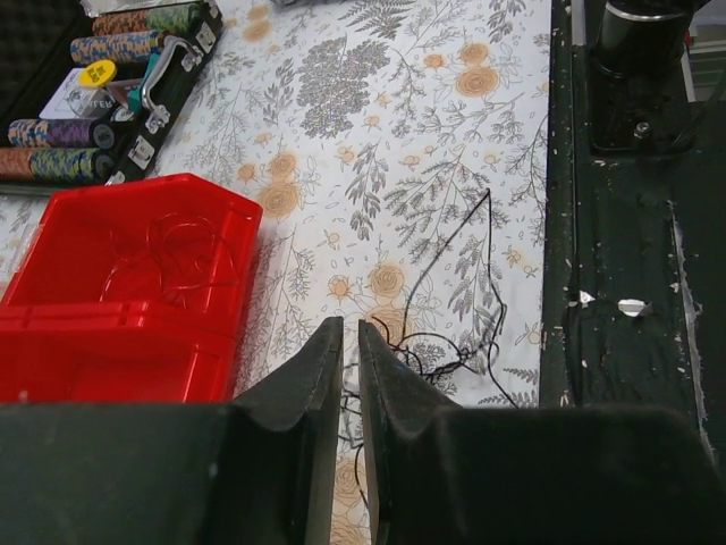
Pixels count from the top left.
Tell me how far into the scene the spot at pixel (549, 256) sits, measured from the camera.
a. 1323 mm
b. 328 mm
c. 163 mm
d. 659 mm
b.
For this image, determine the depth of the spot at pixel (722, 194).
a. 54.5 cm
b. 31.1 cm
b.
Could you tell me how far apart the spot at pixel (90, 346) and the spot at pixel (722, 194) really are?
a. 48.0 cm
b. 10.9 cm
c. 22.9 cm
a.
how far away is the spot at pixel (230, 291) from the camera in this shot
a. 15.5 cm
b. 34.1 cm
b.
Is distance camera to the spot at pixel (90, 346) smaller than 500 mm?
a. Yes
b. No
a.
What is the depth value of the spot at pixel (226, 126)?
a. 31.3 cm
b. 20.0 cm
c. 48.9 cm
c.
